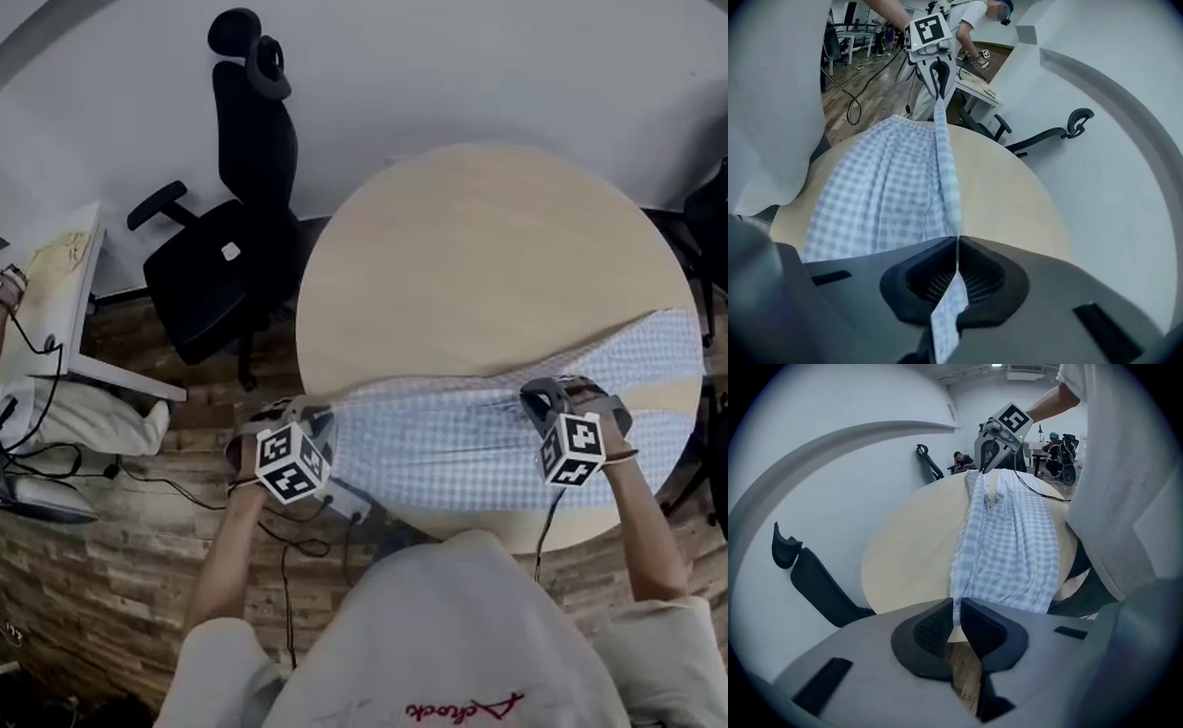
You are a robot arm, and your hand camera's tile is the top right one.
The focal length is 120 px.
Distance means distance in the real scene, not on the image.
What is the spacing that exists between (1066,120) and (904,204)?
45.60 inches

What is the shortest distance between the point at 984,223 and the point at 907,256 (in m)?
0.24

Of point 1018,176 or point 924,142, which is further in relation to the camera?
point 1018,176

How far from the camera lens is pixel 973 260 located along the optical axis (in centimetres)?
8.0

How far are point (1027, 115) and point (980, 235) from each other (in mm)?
1231

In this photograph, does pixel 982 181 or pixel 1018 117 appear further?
pixel 1018 117

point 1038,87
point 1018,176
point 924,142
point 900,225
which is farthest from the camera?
point 1038,87

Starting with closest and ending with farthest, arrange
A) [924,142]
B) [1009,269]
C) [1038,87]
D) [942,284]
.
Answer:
[1009,269]
[942,284]
[924,142]
[1038,87]

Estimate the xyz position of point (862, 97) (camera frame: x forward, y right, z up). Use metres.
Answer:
(1.284, -1.349, 1.199)

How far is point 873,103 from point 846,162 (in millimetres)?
1784

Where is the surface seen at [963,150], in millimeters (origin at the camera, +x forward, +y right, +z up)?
(384, 24, 100)

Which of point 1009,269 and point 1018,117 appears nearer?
point 1009,269

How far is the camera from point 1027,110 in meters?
0.98

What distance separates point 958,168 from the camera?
1.095ft

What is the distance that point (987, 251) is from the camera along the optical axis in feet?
0.24

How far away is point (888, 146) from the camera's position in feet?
0.83

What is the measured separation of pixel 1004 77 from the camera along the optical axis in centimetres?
106.4

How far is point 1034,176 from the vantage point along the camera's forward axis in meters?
0.54

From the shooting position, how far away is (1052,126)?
2.514ft

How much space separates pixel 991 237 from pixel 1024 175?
0.35 metres

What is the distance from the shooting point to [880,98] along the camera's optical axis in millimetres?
1422

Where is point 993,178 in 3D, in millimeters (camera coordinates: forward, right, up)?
(382, 123, 11)

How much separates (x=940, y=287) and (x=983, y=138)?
19.85 inches
